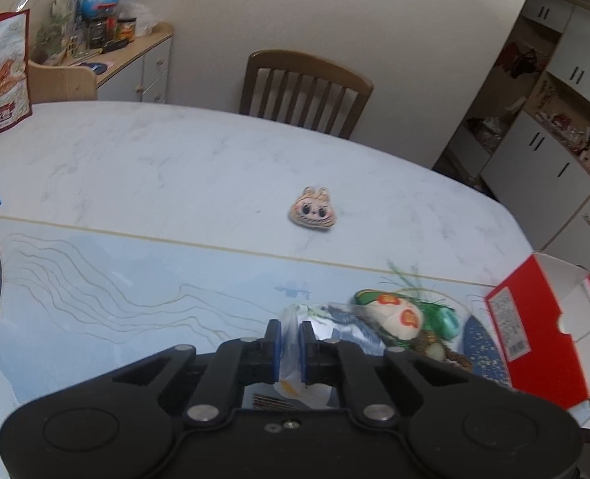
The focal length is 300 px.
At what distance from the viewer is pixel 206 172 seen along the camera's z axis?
0.380m

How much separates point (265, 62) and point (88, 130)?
688 millimetres

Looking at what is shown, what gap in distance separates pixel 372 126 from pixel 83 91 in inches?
44.23

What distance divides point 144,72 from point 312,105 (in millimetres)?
629

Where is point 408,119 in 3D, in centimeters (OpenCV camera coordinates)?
(50.9, -54.6, 120.3)

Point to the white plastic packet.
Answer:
(295, 347)

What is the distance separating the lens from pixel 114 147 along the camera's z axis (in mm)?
367

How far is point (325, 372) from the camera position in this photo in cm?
9.4

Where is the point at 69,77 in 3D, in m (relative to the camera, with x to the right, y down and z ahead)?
(-0.445, -0.331, 0.399)

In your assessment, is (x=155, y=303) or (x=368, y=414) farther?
(x=155, y=303)

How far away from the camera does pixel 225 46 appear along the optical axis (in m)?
0.921

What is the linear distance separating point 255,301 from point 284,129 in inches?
13.69

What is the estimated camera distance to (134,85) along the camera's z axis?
0.656 metres

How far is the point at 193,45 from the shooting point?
895 millimetres

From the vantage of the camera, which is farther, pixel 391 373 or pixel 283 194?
pixel 283 194

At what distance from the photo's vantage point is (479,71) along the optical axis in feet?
3.247

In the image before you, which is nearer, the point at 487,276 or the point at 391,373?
the point at 391,373

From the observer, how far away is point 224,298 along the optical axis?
0.269m
